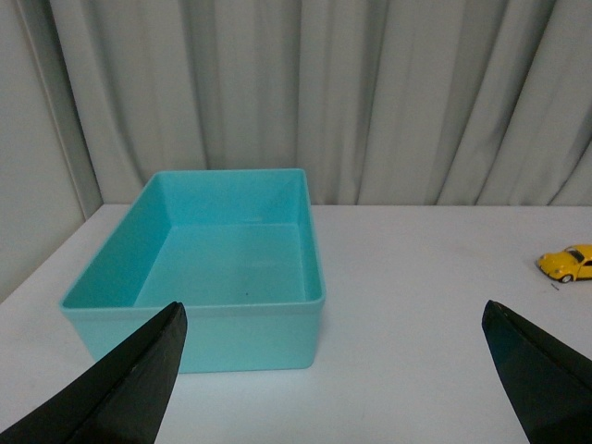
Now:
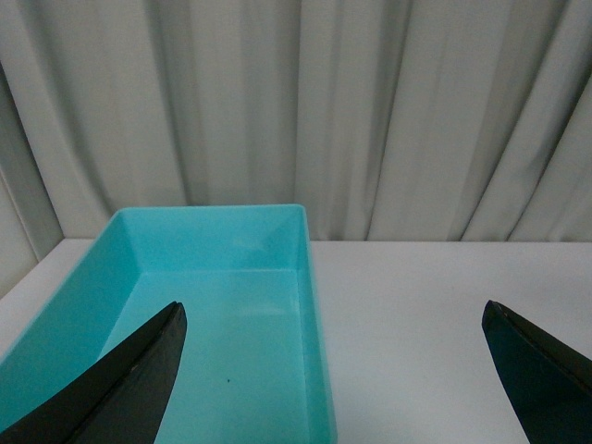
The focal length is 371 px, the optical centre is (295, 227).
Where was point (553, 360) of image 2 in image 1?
on the gripper
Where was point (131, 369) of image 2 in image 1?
on the gripper
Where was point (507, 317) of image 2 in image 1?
on the gripper
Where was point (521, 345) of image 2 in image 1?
on the gripper
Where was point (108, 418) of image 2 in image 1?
on the gripper
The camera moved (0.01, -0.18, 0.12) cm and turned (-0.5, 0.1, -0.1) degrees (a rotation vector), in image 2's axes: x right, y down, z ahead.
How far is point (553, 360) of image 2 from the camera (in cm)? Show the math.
In image 1: it moves with the camera, so can't triangulate
Depth: about 7.6 cm
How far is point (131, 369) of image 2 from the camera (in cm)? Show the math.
In image 1: it moves with the camera, so can't triangulate
Depth: about 7.3 cm
